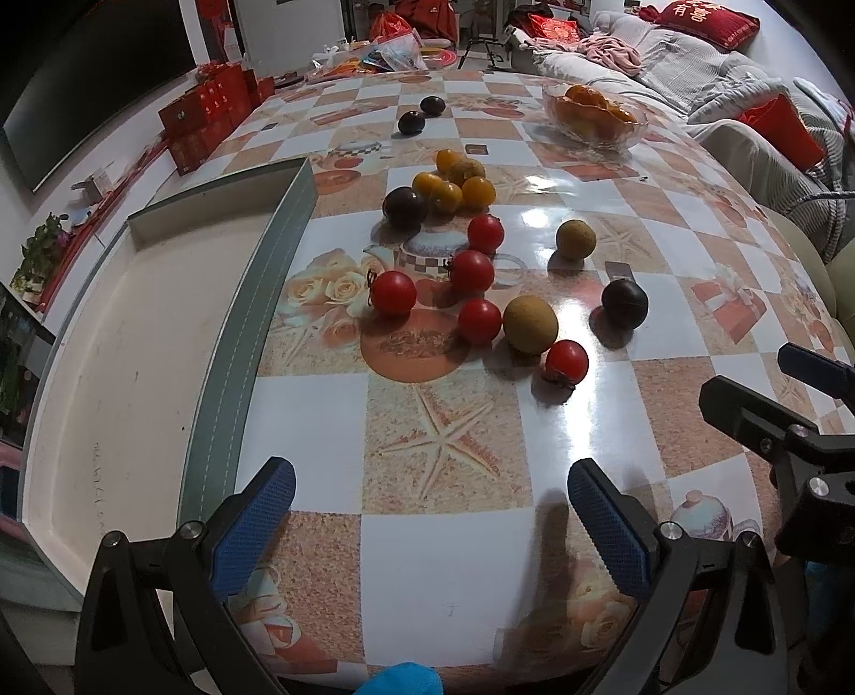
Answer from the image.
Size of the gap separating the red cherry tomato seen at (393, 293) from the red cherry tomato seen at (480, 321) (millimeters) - 24 mm
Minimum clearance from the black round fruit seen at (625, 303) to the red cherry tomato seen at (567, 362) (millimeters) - 35 mm
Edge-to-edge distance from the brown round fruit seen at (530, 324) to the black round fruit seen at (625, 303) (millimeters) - 38 mm
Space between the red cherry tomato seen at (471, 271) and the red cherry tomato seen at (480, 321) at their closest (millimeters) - 14 mm
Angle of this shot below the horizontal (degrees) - 57 deg
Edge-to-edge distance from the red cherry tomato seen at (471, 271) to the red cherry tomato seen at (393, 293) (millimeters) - 18 mm
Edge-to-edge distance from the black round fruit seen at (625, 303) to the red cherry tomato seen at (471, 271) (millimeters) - 59 mm
